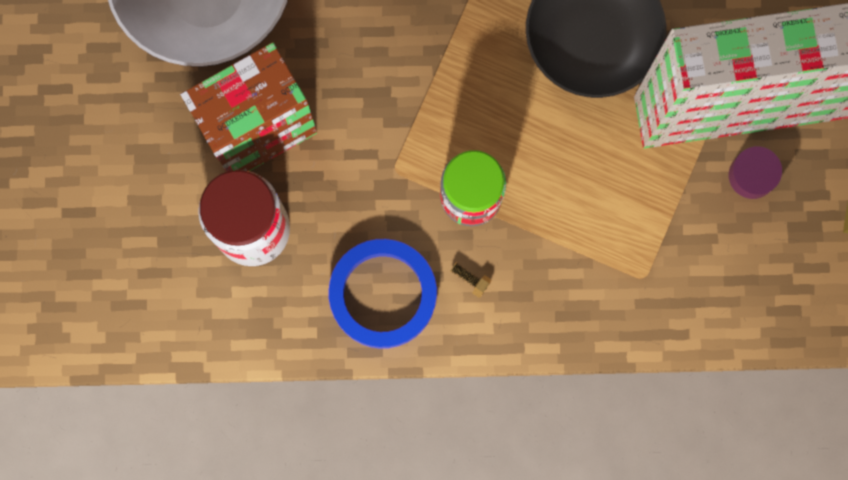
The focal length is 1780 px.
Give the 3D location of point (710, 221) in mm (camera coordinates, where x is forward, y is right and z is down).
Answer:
(1740, 280, -18)

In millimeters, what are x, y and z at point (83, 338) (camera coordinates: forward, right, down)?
(1725, -330, 95)

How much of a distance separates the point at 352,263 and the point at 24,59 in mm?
387

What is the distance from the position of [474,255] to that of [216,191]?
11.05 inches

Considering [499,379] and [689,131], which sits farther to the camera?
[499,379]

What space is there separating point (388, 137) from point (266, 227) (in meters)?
0.21

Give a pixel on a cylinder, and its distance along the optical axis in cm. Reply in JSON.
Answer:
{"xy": [755, 172], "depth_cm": 171.7}

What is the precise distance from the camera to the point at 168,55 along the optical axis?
5.625 ft

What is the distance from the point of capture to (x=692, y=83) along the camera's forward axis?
1476 millimetres

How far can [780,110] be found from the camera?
1645 mm

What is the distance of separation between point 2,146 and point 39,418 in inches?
31.80

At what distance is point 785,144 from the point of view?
5.740ft

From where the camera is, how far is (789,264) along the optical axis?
68.27 inches

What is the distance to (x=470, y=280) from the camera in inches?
67.67

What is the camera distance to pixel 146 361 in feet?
5.65

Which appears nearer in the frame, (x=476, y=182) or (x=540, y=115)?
(x=476, y=182)

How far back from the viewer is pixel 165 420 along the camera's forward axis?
2.47m

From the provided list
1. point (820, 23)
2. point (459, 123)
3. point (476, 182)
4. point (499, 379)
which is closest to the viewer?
point (820, 23)
